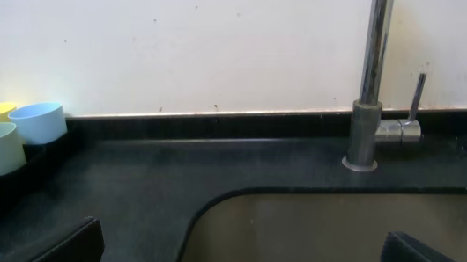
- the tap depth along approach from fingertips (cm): 29.5
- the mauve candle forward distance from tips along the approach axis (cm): no mauve candle in view
